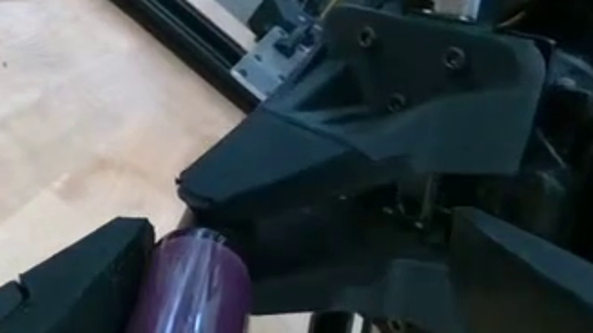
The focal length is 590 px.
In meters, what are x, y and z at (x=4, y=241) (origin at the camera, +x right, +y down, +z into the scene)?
(-0.138, 0.036, 0.269)

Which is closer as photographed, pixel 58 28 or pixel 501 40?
pixel 501 40

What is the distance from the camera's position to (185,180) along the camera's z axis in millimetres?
113

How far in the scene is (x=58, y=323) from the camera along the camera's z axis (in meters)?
0.064

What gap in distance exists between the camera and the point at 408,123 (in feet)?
0.423

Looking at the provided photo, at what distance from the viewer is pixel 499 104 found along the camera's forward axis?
0.131 m

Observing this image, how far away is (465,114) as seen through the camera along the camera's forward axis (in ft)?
0.433

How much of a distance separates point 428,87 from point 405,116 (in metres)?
0.017

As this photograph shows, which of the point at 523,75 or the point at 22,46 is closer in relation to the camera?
the point at 523,75

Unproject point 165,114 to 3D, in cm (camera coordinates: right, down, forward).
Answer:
(-9.9, -3.9, 43.7)

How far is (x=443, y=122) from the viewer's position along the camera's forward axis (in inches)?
5.21

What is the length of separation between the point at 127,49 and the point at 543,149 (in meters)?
0.381

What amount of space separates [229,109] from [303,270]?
391 mm

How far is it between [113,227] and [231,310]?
23 millimetres

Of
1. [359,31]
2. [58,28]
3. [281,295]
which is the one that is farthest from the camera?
[58,28]

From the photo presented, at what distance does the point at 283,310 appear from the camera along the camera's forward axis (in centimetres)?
12.7

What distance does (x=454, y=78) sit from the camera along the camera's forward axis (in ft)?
0.454

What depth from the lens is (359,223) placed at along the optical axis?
0.149 m

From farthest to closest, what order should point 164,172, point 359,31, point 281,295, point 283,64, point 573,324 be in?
point 283,64, point 164,172, point 359,31, point 281,295, point 573,324

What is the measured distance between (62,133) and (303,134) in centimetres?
26.4

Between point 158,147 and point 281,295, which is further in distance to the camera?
point 158,147

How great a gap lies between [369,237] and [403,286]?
0.046ft

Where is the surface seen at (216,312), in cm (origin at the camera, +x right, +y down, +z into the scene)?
(-1.2, 2.1, 8.8)
